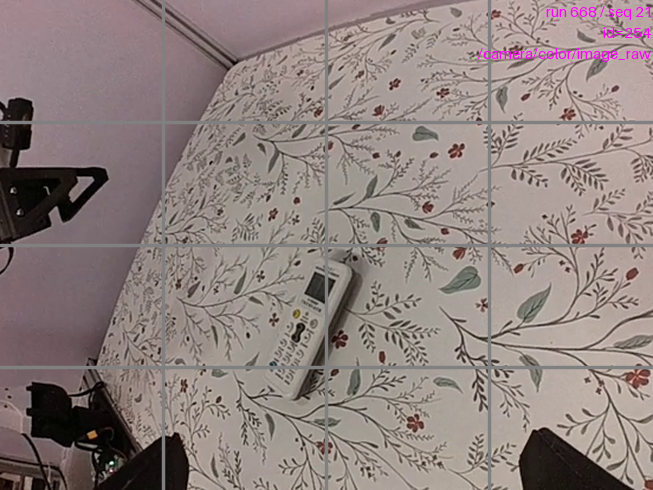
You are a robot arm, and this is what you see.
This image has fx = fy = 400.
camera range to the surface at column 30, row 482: 72 cm
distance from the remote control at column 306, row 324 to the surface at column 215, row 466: 21 cm
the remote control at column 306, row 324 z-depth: 36 cm
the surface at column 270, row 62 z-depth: 69 cm
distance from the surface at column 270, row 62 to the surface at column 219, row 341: 51 cm
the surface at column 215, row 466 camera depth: 39 cm
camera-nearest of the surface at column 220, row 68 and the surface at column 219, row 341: the surface at column 219, row 341
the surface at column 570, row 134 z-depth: 28 cm
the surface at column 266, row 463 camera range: 35 cm
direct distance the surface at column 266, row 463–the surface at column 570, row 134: 40 cm
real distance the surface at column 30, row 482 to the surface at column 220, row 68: 115 cm
